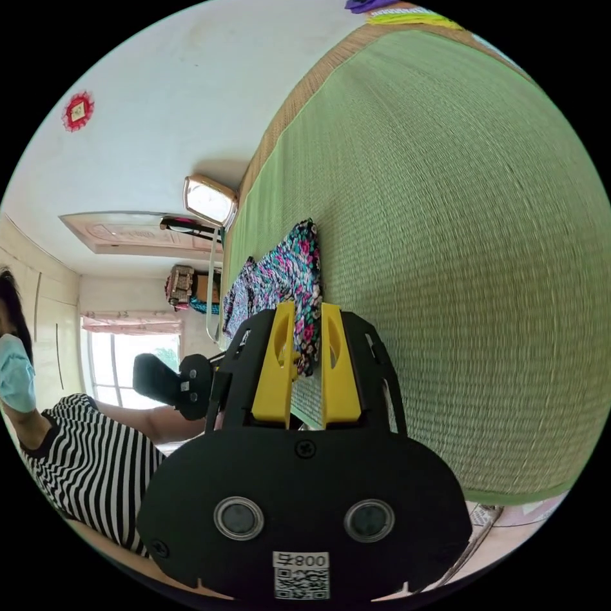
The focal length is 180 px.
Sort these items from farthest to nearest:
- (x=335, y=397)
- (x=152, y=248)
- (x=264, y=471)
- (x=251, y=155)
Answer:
(x=152, y=248) → (x=251, y=155) → (x=335, y=397) → (x=264, y=471)

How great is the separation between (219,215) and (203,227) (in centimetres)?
35.5

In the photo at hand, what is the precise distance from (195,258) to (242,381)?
260.3 centimetres

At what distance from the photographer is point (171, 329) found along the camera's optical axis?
8.700ft

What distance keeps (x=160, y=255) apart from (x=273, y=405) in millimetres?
2679

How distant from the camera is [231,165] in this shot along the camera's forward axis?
2.811 feet

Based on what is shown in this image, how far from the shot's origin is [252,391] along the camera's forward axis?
0.215 feet

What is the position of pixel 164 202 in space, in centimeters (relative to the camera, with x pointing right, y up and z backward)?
(-111.2, 81.8, -104.1)

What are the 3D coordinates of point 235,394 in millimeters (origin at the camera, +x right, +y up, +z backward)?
(-28, -35, -64)

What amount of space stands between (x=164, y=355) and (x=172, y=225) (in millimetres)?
2562

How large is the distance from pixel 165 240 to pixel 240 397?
2410mm

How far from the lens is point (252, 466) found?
38mm

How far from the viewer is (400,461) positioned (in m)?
0.038

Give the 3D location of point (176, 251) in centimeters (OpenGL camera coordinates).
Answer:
(-168.3, 71.5, -198.2)

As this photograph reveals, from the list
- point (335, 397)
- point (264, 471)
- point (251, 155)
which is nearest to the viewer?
point (264, 471)

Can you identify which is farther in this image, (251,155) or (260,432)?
(251,155)

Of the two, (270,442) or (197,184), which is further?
(197,184)

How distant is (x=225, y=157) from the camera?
79.0 cm

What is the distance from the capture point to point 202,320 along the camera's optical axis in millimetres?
3022

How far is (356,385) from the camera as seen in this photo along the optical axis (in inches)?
2.74

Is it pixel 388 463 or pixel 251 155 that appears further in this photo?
pixel 251 155

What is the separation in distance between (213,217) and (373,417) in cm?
152.8

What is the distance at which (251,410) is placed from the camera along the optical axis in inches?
2.36
